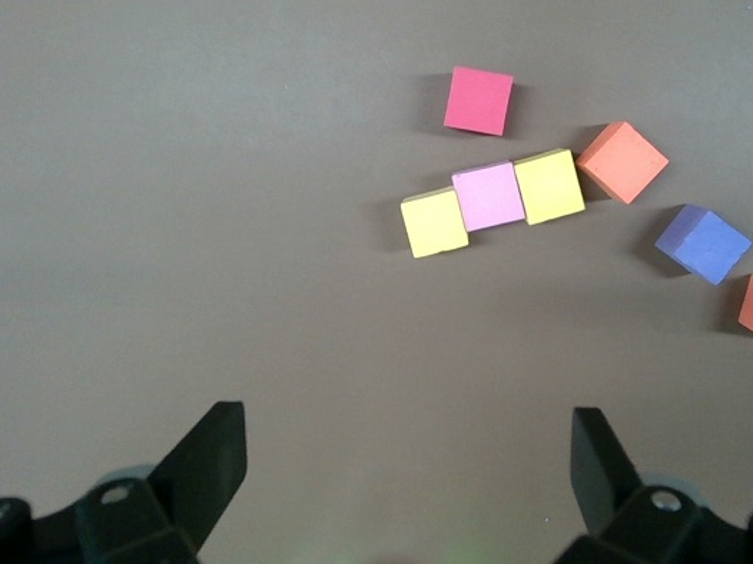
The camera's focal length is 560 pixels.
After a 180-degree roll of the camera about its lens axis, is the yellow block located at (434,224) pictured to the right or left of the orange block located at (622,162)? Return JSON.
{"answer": "right"}
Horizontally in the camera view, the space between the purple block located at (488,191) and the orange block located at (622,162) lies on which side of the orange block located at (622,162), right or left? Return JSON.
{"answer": "left"}
